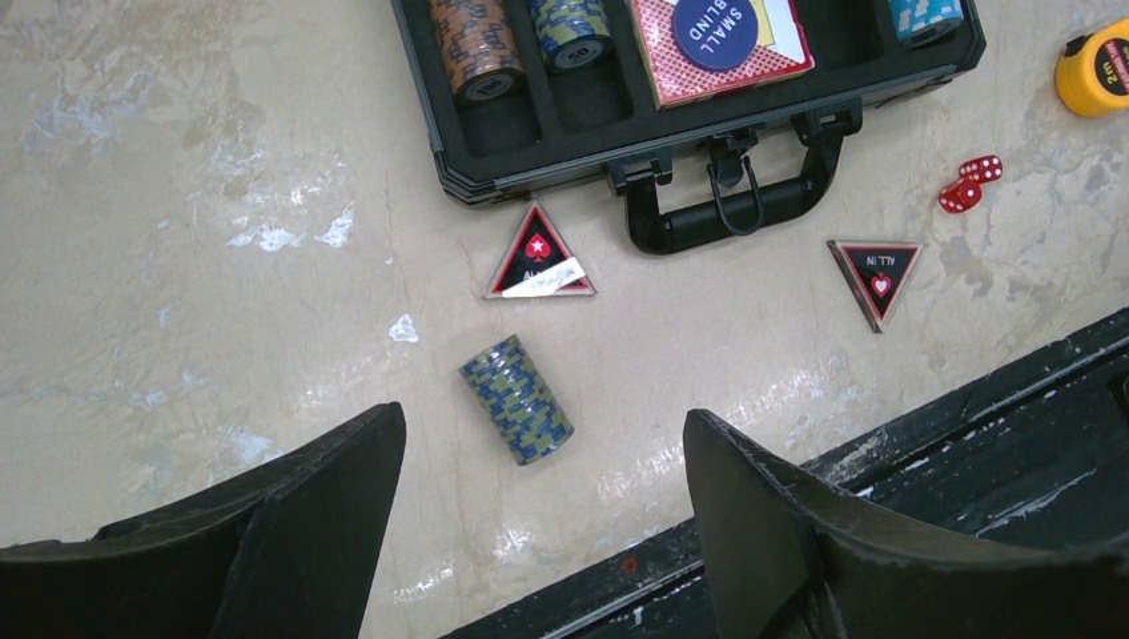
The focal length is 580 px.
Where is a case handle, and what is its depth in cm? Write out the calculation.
Pixel: (739, 213)
Endpoints: (738, 144), (762, 226)
Size in the image = √((762 − 738)² + (226 − 144)²) = 85 px
True size ≈ 5.1 cm
Distance = focal length × true size / size in the image = 580 × 5.1 / 85 = 34.8 cm
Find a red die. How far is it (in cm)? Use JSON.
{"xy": [961, 193], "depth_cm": 38.5}
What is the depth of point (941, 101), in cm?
39.6
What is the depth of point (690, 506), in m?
0.37
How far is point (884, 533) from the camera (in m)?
0.07
